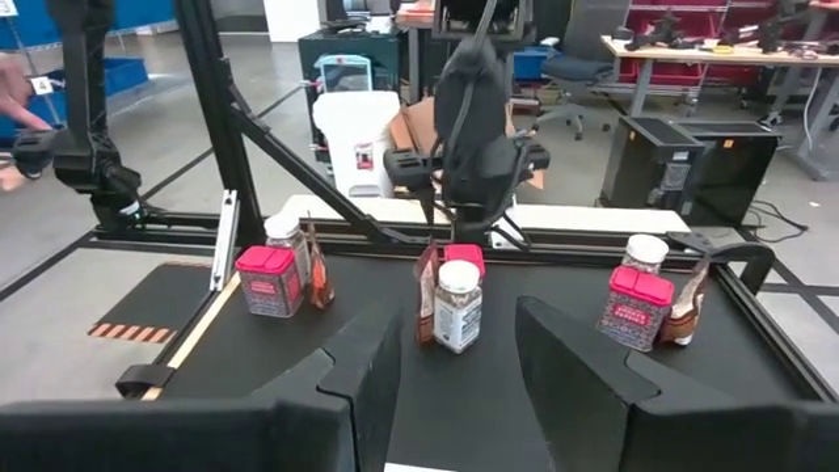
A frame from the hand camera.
The white cap @ (459, 270) sits 36.9 centimetres from the gripper's fingertips.
